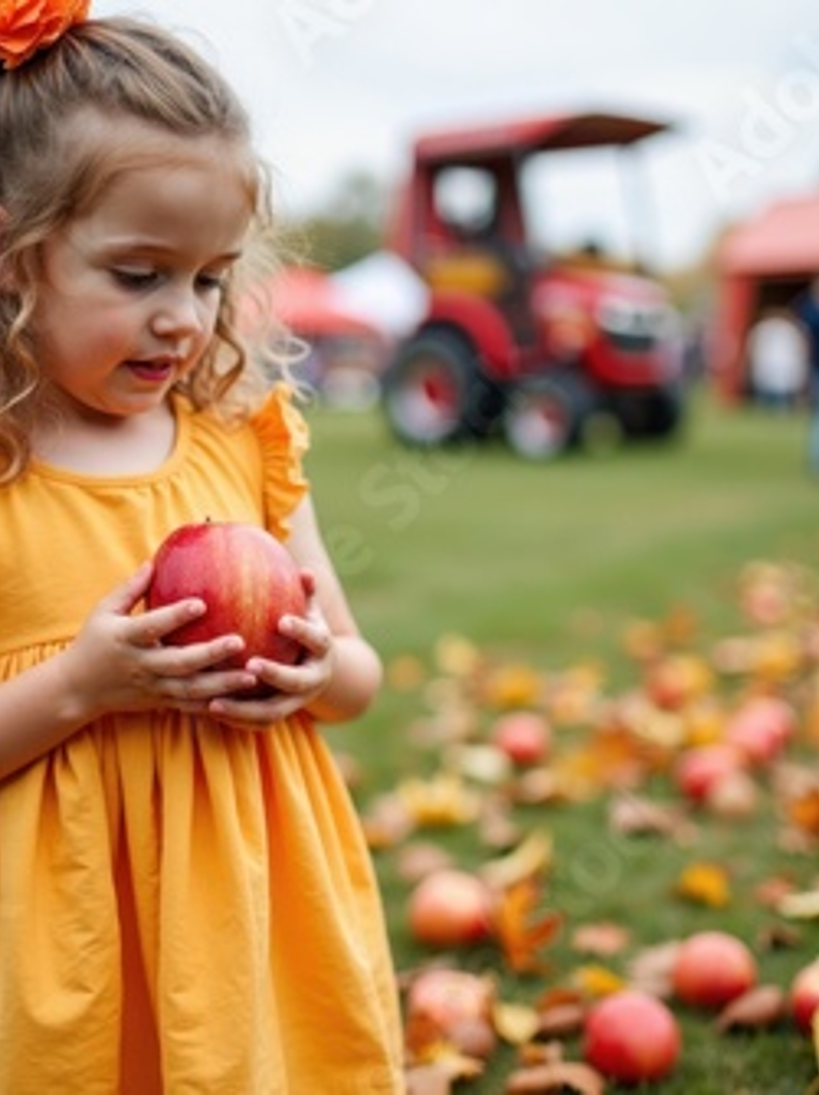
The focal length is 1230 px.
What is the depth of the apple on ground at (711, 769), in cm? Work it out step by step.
Opposite edges: (684, 793), (738, 747)
Actual size ≈ 20.9 cm
Apparent size = √((738 − 684)² + (793 − 747)²) = 71 px
Distance = focal length × actual size / apparent size = 1230 × 20.9 / 71 = 362.1 cm
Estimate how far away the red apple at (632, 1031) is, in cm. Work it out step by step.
Opposite edges: (583, 1035), (680, 1035)
Actual size ≈ 17.3 cm
Apparent size = 680 − 583 = 97 px
Distance = focal length × actual size / apparent size = 1230 × 17.3 / 97 = 219.4 cm
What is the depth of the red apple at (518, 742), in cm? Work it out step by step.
Opposite edges: (492, 738), (551, 738)
Actual size ≈ 19.1 cm
Apparent size = 551 − 492 = 59 px
Distance = focal length × actual size / apparent size = 1230 × 19.1 / 59 = 398.2 cm
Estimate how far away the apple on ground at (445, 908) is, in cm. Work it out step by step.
Opposite edges: (407, 908), (494, 908)
Actual size ≈ 19.5 cm
Apparent size = 494 − 407 = 87 px
Distance = focal length × actual size / apparent size = 1230 × 19.5 / 87 = 275.7 cm
